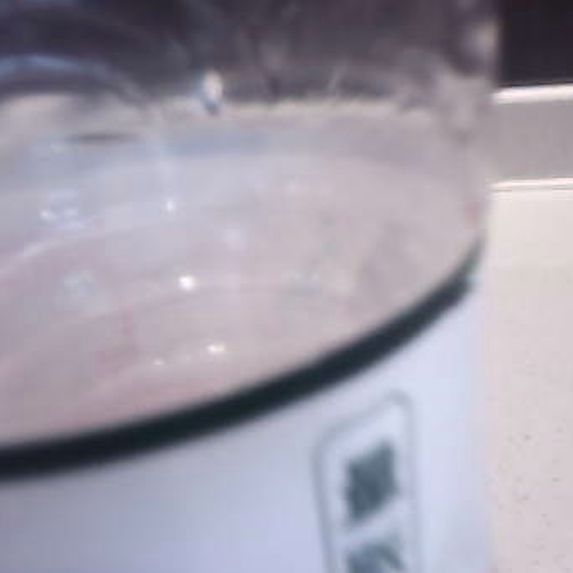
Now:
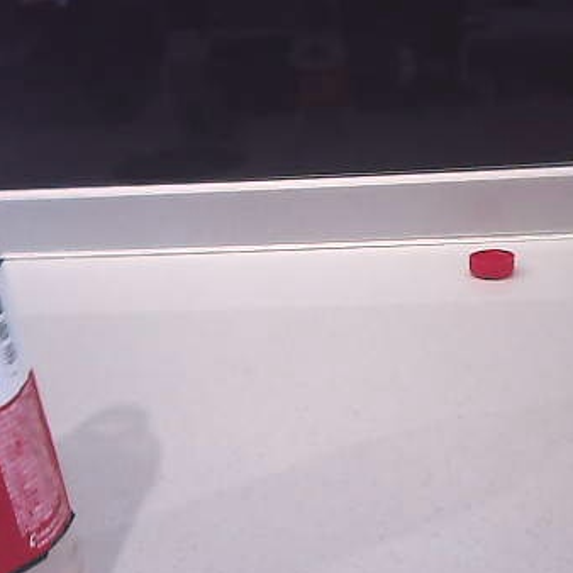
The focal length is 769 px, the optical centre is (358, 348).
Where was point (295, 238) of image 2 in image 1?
[547, 177]
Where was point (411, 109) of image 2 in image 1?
out of view
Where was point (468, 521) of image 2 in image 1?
out of view
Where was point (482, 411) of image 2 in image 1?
out of view
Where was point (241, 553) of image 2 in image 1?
out of view
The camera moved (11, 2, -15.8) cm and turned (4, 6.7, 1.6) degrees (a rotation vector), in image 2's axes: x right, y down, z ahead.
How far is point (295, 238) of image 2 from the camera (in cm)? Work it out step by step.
Match in image 1: (547, 177)
Lens distortion: small
Without the rotation = (547, 177) rotated by (-4, -6.7, -1.6) degrees = (448, 232)
Parallax in x = 448 - 295 = 153 px
Pixels from centre = 448 - 358 = 90 px
Depth = (focal length · move right - pixels from centre · move ahead) / parallax = (769 · 11 - 90 · (-15.8)) / 153 = (8459 - (-1422)) / 153 = 9881 / 153 = 64.6 cm
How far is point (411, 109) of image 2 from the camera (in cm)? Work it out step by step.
Match in image 1: out of view, so can't triangulate
Depth by eye ≈ 62.5 cm
